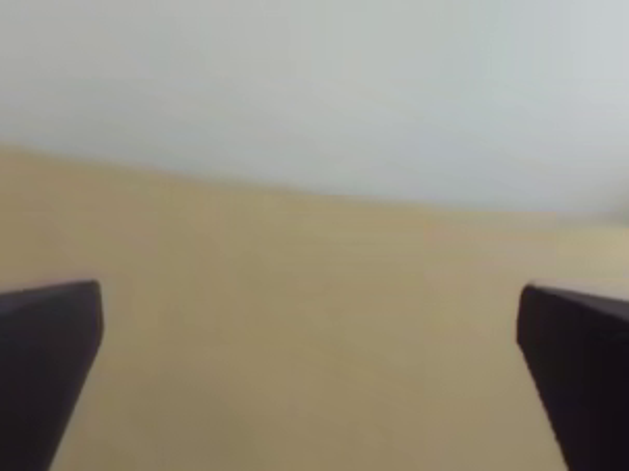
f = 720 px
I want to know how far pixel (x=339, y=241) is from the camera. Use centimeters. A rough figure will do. ~51 cm.
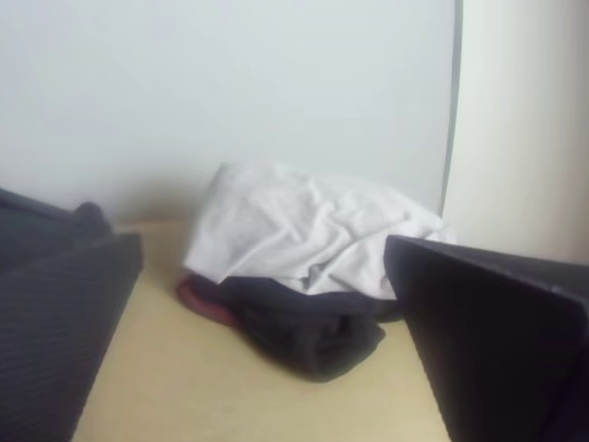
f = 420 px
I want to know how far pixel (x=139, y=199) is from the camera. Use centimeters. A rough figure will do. ~73 cm.
